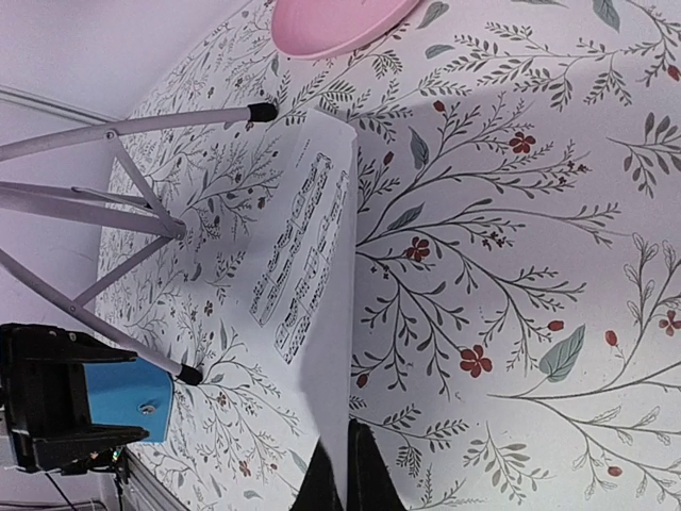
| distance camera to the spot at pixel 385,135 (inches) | 9.7 |
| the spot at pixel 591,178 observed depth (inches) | 6.2 |
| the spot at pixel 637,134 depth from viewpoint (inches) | 5.5 |
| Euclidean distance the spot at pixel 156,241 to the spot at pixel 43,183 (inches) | 25.1 |
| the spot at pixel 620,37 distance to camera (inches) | 5.7 |
